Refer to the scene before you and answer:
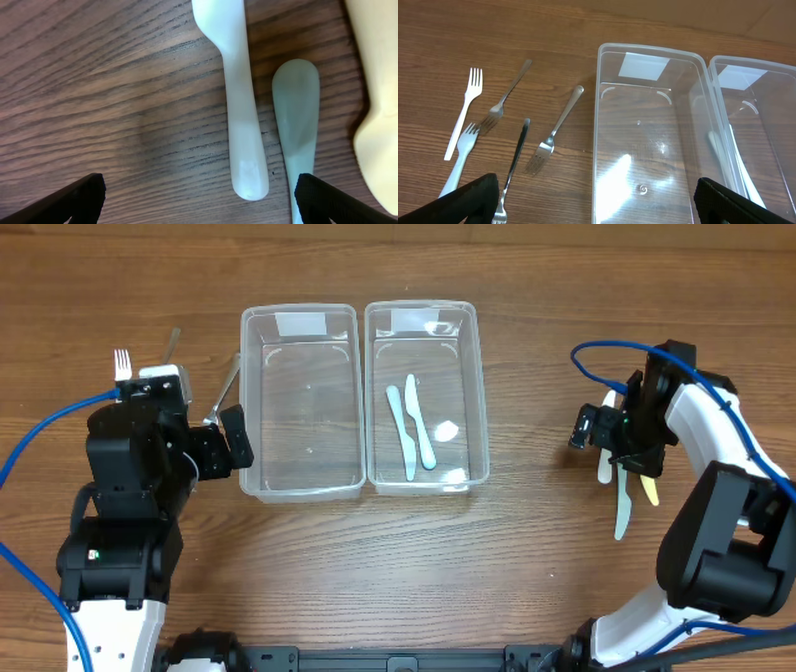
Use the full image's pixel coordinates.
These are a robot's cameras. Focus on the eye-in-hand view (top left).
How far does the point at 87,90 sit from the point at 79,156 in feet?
0.173

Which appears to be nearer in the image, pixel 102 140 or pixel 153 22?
pixel 153 22

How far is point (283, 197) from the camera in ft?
0.436

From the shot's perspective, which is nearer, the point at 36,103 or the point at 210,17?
the point at 210,17

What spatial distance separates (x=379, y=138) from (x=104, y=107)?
0.503 ft

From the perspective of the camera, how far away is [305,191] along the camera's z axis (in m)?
0.087

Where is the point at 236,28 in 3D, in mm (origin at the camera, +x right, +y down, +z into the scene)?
(18, -38, 93)

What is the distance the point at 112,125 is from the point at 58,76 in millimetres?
42

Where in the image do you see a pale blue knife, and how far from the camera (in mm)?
(297, 125), 107 mm

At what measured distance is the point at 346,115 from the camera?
10.5 cm

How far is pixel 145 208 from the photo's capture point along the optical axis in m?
0.154

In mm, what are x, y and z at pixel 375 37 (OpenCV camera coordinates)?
(78, -32, 87)

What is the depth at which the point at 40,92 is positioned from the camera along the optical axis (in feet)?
0.406

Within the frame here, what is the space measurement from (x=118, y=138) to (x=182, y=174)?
49mm

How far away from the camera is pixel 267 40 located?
0.096 m

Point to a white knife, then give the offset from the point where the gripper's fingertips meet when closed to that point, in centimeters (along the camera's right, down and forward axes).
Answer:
(241, 93), offset (2.4, -4.4, 1.2)

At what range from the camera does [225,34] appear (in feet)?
0.310

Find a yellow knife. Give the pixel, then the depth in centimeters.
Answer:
(373, 93), 9.7 centimeters

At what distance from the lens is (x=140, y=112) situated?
0.120 meters

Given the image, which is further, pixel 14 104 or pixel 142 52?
pixel 14 104
